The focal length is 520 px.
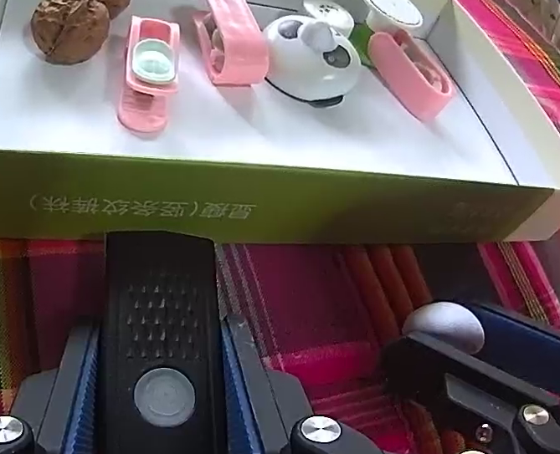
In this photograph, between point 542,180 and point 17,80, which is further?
point 542,180

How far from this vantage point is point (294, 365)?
0.465 feet

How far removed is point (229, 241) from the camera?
15.1cm

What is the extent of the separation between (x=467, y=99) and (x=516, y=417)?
20.1 centimetres

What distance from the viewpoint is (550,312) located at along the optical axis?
199 millimetres

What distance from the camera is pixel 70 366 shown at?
0.304ft

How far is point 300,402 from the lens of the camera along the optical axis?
3.73 inches

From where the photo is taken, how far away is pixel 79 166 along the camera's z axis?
0.109 metres

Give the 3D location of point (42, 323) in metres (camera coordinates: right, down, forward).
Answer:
(-0.059, 0.025, 0.119)

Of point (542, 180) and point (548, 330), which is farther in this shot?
point (542, 180)

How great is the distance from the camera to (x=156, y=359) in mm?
107

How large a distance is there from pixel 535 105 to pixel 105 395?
0.225 metres

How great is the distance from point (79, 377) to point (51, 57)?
0.126m

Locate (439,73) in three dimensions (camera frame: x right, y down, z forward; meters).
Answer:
(0.080, -0.071, 0.234)

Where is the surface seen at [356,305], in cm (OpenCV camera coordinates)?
(2.5, 2.5, 16.2)

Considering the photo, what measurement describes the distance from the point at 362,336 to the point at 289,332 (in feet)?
0.082

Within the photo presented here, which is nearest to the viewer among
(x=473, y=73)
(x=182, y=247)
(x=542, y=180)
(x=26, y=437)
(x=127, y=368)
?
(x=26, y=437)

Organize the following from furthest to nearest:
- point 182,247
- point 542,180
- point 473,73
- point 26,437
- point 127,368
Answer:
point 473,73 → point 542,180 → point 182,247 → point 127,368 → point 26,437

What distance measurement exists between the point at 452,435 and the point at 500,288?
0.231 feet

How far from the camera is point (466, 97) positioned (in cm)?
26.9

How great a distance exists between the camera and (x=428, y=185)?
6.02 inches

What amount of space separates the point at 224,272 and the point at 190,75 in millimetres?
87
